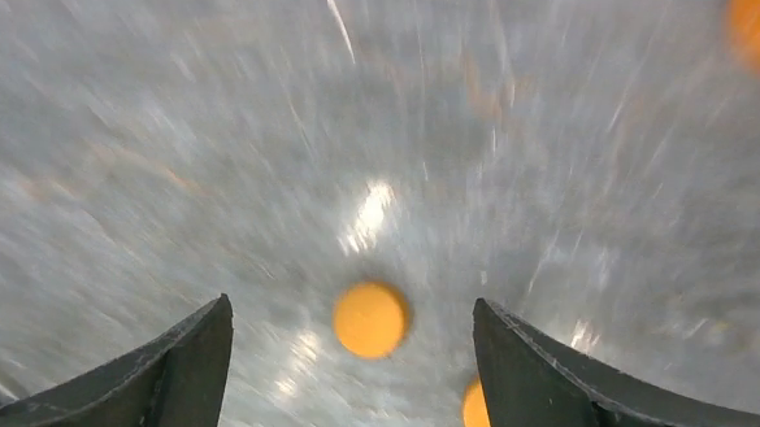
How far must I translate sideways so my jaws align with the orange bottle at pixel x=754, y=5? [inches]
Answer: right: 6.5
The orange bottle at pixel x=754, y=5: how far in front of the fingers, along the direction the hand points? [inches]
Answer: 4.9
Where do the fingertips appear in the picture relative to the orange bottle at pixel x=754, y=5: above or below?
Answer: below
